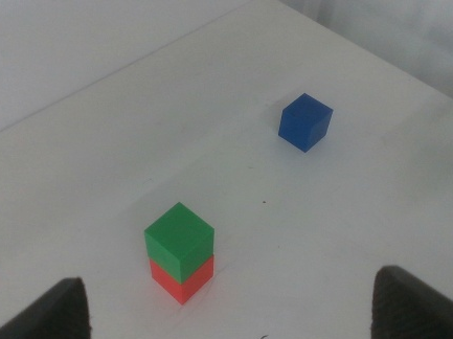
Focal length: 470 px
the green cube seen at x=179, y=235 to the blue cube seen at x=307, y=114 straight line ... 0.286 m
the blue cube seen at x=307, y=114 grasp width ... 0.069 m
